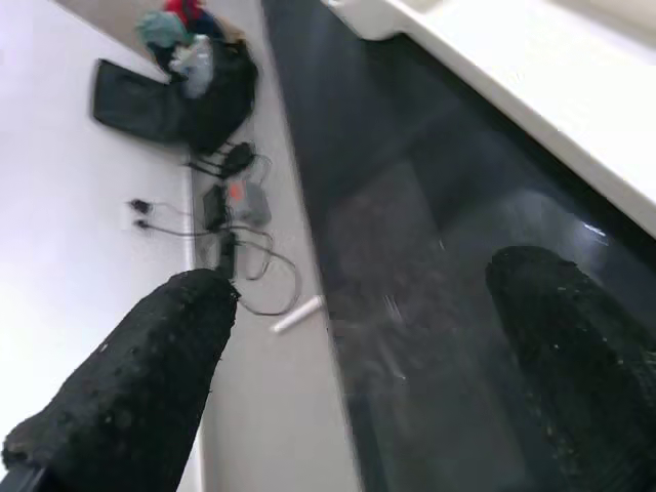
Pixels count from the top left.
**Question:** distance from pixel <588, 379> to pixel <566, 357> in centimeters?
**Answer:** 0.6 centimeters

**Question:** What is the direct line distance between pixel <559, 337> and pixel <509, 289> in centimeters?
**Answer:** 1.7 centimeters

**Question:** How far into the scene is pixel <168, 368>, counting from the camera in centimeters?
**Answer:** 6.9 centimeters

